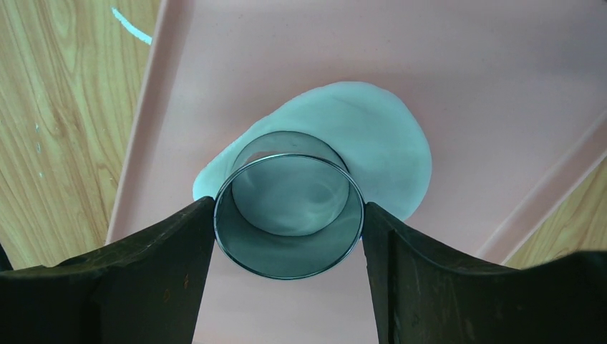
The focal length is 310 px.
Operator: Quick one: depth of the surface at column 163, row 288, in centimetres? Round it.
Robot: 9cm
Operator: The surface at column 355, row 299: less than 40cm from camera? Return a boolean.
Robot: True
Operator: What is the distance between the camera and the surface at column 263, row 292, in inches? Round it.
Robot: 8in
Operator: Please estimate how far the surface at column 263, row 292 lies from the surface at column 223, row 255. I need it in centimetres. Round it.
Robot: 4cm
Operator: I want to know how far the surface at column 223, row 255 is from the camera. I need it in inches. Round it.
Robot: 8in
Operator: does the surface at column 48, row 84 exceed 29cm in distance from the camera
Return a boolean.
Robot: False
